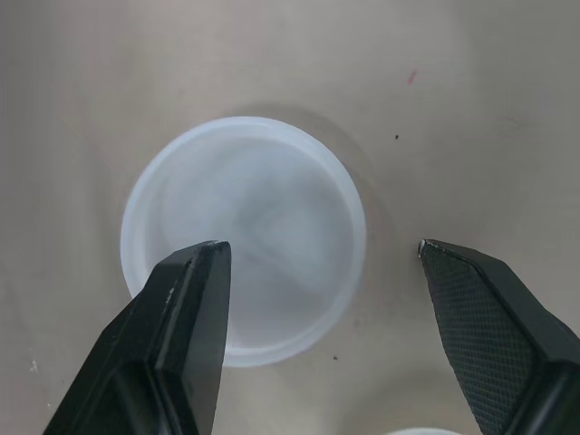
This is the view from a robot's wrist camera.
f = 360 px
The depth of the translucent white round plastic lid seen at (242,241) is 10 cm.
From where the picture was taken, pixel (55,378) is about 11 cm away.
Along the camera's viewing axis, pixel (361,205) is 10 cm out.
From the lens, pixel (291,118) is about 10 cm away.
